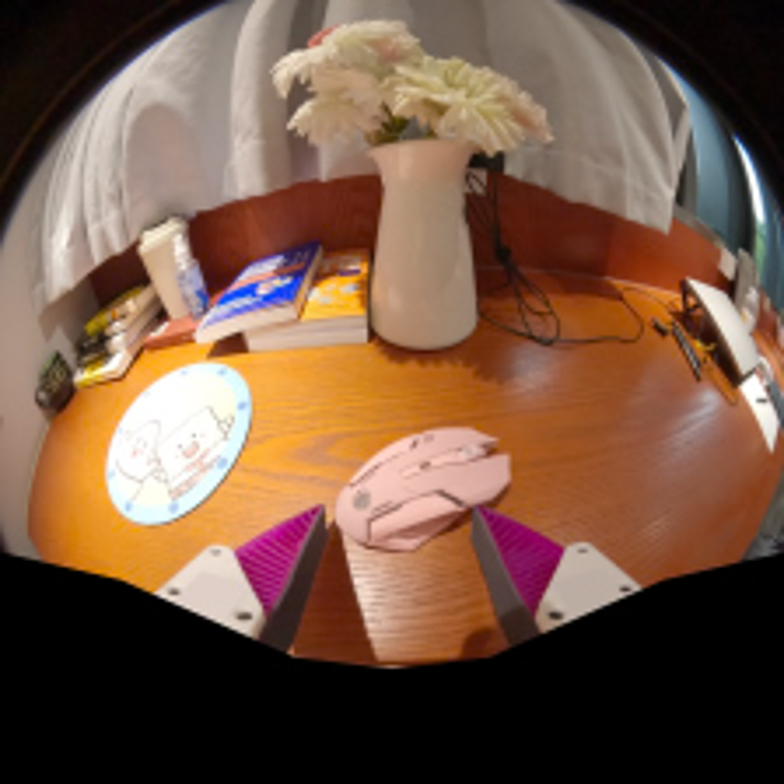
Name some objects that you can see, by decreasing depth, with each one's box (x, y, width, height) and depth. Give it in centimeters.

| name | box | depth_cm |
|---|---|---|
| yellow book | [245, 248, 126, 102] | 34.4 |
| blue book | [196, 242, 126, 101] | 34.2 |
| white vase | [368, 140, 108, 210] | 27.8 |
| round cartoon mouse pad | [105, 364, 147, 161] | 25.5 |
| pink computer mouse | [336, 427, 175, 123] | 17.7 |

